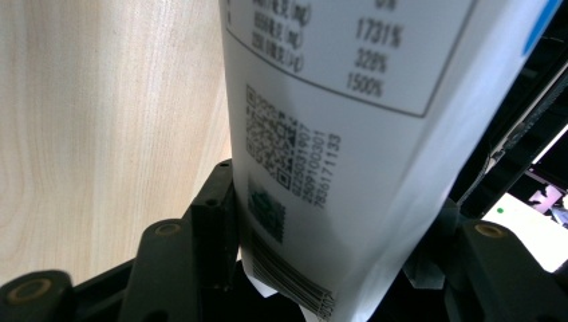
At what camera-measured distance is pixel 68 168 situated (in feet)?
0.59

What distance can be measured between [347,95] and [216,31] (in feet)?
0.56

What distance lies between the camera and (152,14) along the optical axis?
16.2cm

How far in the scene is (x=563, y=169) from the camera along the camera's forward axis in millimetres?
2062

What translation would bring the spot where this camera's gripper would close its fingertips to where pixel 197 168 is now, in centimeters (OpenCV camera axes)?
(-8.4, 0.0, 14.3)

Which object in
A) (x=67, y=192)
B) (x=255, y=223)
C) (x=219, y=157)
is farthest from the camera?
(x=219, y=157)

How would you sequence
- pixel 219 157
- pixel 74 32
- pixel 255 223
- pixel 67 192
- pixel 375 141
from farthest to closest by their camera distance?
pixel 219 157 > pixel 67 192 > pixel 74 32 > pixel 255 223 > pixel 375 141

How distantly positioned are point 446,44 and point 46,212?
0.770 feet

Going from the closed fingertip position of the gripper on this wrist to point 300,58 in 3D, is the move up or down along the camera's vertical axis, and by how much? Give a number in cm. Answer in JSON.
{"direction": "up", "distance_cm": 2.4}

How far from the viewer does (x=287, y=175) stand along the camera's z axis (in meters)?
0.06

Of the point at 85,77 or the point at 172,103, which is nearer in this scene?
the point at 85,77

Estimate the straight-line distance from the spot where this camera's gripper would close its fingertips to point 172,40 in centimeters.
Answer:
12.9

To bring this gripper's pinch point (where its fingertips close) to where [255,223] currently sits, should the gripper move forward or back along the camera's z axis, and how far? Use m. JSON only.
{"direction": "back", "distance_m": 0.034}

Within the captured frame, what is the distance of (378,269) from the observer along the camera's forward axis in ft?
0.22

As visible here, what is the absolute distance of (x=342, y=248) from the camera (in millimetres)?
65

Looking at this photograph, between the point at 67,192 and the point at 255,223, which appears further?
the point at 67,192

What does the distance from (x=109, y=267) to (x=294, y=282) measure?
242 mm

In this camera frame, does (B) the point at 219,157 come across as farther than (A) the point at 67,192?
Yes

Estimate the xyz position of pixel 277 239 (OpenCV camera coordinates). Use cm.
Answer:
(-0.1, 2.0, 7.4)

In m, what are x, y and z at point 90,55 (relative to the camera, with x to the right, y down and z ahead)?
(-0.102, -0.056, 0.153)

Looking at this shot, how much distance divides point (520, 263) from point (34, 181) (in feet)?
0.74

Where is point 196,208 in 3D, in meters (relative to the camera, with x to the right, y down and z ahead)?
(-0.022, 0.012, 0.075)

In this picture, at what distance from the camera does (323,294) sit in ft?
0.24

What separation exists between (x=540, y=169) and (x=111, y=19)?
9.100 feet

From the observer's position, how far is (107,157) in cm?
19.3

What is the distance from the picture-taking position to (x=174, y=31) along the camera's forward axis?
17.5 centimetres
